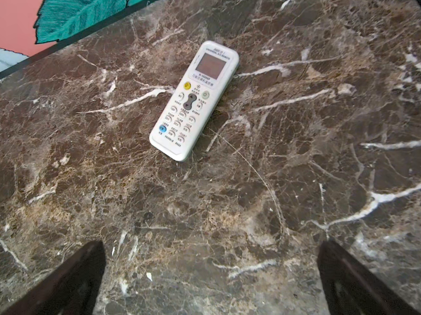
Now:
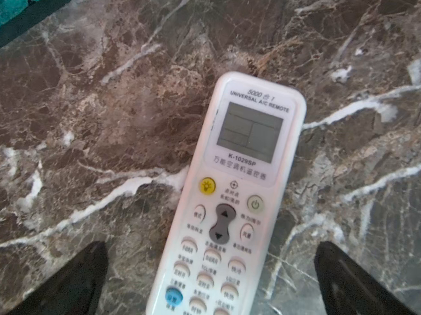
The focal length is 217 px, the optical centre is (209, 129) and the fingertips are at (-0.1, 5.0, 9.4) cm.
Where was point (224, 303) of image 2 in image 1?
[183, 133]
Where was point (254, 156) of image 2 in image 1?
[210, 76]
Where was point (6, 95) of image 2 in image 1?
[108, 45]
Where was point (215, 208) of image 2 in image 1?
[188, 94]
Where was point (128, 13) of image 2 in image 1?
[171, 14]
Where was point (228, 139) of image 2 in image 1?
[201, 68]
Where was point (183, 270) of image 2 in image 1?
[169, 118]
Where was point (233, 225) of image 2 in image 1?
[194, 103]
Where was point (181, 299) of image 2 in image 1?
[165, 130]
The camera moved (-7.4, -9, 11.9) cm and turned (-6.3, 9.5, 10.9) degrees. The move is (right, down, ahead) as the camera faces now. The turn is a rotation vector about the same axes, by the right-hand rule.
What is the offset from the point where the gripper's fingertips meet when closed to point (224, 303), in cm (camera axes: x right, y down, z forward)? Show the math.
In image 1: (183, 133)
Lens distortion: small
Corrected for the turn = (183, 133) rotated by (6.3, -9.5, -10.9) degrees = (144, 117)
Shift in y = 117 - 303 = -186 px
Pixels from centre = 117 - 129 = -12 px
Depth = (focal length × move down - pixels from centre × move ahead) / shift = (217 × (-9) - (-12) × 11.9) / (-186) = (-1953 - (-142.8)) / (-186) = -1810.2 / (-186) = 9.7 cm
Right of the camera ≈ 0.7 cm
Down from the camera ≈ 7.3 cm
Offset = (right, down, depth) - fingertips = (0.7, 7.3, 9.7) - (-0.1, 5.0, 9.4) = (0.8, 2.3, 0.3) cm
Between the fingers? no
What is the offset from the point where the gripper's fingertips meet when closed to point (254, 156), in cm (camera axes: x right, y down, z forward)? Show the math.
In image 1: (210, 76)
Lens distortion: small
Corrected for the turn = (210, 76) rotated by (6.3, -9.5, -10.9) degrees = (160, 53)
Shift in y = 53 - 156 = -103 px
Pixels from centre = 53 - 129 = -76 px
Depth = (focal length × move down - pixels from centre × move ahead) / shift = (217 × (-9) - (-76) × 11.9) / (-103) = (-1953 - (-904.4)) / (-103) = -1048.6 / (-103) = 10.2 cm
Right of the camera = (x - centre x) × depth / focal length = (254 - 209) × 10.2 / 217 = 2.1 cm
Down from the camera = (y - centre y) × depth / focal length = (156 - 129) × 10.2 / 217 = 1.3 cm
Offset = (right, down, depth) - fingertips = (2.1, 1.3, 10.2) - (-0.1, 5.0, 9.4) = (2.2, -3.7, 0.8) cm
Between the fingers? no
